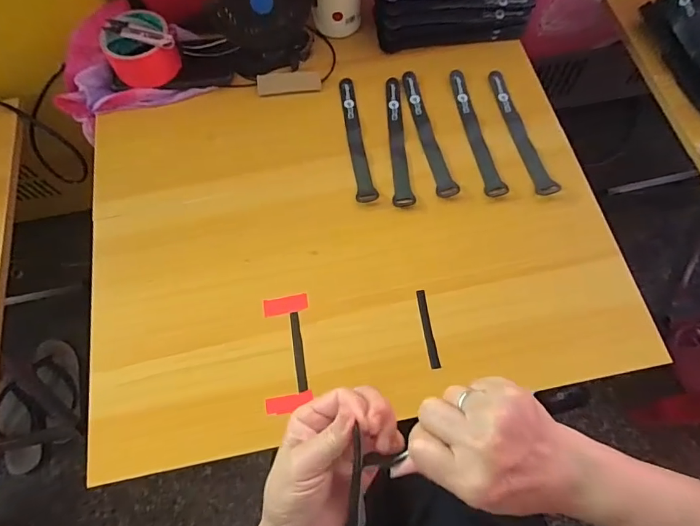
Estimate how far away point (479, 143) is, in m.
0.543
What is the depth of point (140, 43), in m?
0.541
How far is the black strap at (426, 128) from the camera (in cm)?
54.7
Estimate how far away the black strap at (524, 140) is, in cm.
54.1
